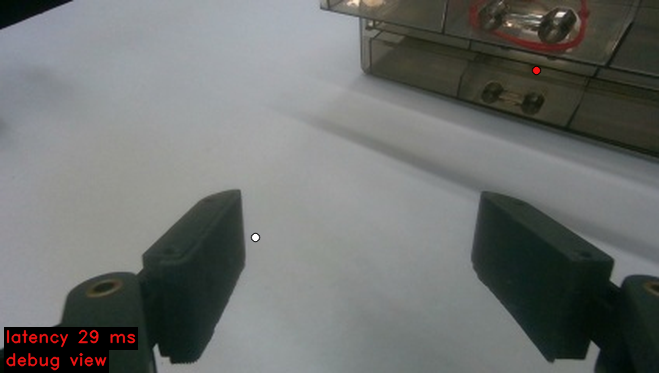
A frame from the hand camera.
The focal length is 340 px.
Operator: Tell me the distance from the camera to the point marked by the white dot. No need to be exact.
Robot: 194 mm
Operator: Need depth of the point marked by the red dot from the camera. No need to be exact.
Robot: 201 mm
